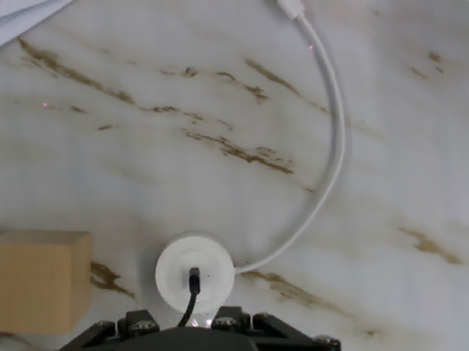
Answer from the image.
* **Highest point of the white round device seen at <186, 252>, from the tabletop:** 2 cm
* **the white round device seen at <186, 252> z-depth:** 33 cm
